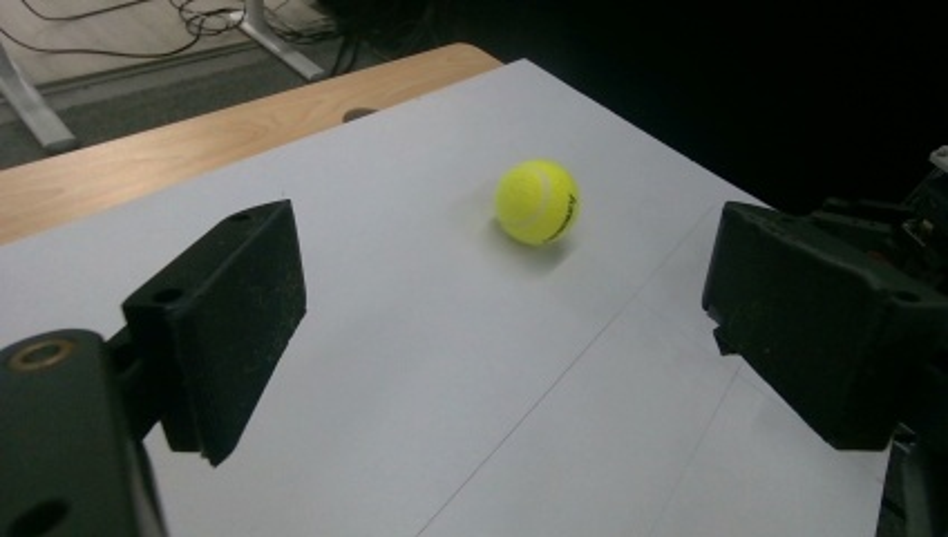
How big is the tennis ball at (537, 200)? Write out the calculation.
Physical span: about 6.4 cm
Edges: (506, 232), (567, 172)
Span in pixels = sqrt((567 - 506)^2 + (232 - 172)^2) = 86 px
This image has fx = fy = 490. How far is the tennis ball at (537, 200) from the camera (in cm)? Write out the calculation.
Distance from the camera = focal length * physical span / span in pixels = 490 * 6.4 / 86 = 36.5 cm
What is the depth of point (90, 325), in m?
0.272
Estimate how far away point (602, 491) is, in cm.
27.6
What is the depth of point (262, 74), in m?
1.751
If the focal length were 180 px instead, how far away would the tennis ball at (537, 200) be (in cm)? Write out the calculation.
Distance from the camera = focal length * physical span / span in pixels = 180 * 6.4 / 86 = 13.4 cm
